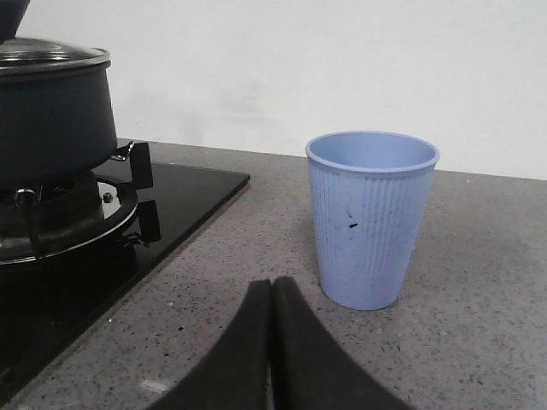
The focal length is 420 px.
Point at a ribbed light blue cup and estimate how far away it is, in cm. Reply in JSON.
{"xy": [371, 177], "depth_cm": 22.9}
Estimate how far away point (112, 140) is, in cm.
39.3
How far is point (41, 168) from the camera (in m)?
0.328
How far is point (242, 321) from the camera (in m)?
0.085
